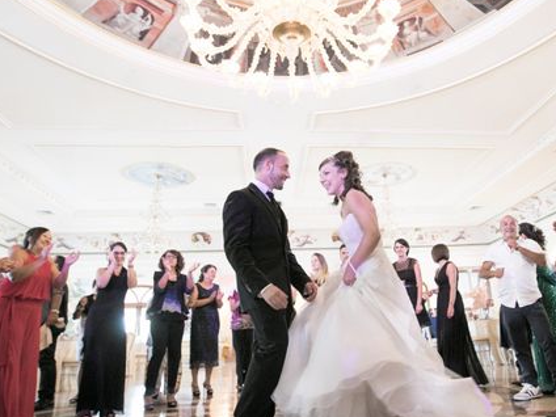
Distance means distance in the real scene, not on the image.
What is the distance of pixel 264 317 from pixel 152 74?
18.2ft

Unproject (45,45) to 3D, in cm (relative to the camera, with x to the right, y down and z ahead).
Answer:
(-302, -216, 610)

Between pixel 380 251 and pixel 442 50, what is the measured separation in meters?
4.91

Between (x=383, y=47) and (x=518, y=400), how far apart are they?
3712mm

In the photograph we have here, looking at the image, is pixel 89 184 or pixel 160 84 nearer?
pixel 160 84

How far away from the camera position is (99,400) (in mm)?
4171

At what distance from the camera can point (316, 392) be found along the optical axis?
1897 mm

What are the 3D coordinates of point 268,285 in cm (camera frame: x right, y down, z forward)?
(-4, 34, 199)

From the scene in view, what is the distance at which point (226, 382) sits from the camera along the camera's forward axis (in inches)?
322

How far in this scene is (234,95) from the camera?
720 cm

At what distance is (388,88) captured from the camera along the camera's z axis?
22.7ft

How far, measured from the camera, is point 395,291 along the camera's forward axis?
2.20 meters

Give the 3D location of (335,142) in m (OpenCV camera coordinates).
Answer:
(1.16, -1.33, 8.69)

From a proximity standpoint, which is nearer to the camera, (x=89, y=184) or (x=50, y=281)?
(x=50, y=281)

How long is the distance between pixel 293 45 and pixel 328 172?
2.62m

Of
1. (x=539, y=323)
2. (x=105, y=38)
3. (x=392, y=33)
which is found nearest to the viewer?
(x=539, y=323)

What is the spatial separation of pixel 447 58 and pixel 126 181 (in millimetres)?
7754

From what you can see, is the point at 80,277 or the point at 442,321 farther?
the point at 80,277

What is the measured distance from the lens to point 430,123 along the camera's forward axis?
8.00m

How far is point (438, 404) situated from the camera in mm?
1725

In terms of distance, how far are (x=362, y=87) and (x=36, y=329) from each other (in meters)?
5.36

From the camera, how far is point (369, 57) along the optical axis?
5023mm

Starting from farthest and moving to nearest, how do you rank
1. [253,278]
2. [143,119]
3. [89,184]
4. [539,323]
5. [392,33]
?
[89,184] → [143,119] → [392,33] → [539,323] → [253,278]
